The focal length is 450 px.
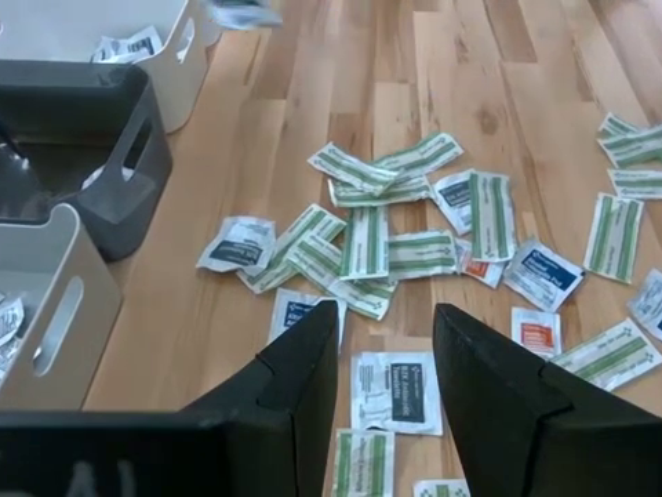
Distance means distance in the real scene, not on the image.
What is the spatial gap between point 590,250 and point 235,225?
27.6 centimetres

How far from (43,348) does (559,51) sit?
54.6 cm

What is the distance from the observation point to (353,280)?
1.056 ft

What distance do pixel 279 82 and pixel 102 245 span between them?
0.24m

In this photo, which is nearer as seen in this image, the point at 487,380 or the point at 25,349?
the point at 487,380

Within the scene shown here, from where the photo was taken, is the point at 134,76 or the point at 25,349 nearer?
the point at 25,349

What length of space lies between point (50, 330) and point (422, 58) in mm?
425

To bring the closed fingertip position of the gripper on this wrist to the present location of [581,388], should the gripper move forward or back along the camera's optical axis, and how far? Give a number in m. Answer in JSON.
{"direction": "back", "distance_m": 0.044}

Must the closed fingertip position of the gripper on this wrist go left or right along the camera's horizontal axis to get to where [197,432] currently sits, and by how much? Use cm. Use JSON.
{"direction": "left", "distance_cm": 2.6}

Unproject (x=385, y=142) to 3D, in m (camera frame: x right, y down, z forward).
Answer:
(0.050, -0.096, 0.407)

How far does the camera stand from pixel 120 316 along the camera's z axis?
31.8 cm

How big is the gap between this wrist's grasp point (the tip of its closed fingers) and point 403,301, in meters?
0.21

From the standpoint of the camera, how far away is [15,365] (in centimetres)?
21.8

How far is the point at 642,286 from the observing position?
1.021 ft

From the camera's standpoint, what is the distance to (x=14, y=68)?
0.37 metres

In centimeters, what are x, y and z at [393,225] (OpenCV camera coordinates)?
(5.0, -1.8, 35.2)

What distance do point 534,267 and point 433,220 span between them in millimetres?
83

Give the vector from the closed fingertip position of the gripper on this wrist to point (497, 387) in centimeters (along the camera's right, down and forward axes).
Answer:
(1.1, 0.2, -3.8)

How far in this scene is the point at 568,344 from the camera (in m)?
0.29

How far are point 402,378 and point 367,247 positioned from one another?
0.10m

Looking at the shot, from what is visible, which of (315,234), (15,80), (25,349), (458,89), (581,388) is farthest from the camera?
(458,89)

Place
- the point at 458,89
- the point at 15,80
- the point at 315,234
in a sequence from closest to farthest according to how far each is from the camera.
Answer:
the point at 315,234, the point at 15,80, the point at 458,89

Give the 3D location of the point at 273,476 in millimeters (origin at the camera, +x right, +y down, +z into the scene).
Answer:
(-6, 24, 46)

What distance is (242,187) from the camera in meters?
0.38

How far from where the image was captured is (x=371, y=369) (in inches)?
11.27

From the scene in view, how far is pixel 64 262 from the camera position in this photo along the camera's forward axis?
9.93 inches
